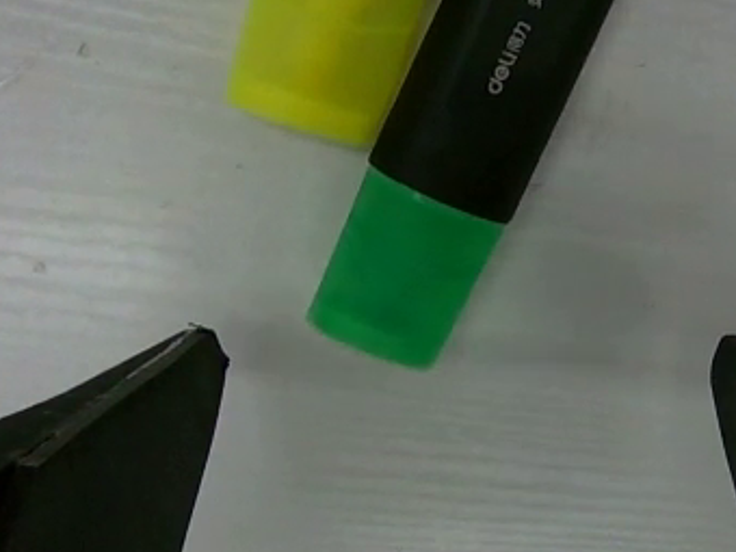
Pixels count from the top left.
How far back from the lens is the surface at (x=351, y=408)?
Approximately 0.177 m.
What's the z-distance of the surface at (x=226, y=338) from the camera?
Looks like 0.171 m.
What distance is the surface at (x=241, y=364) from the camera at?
The depth is 0.173 m.
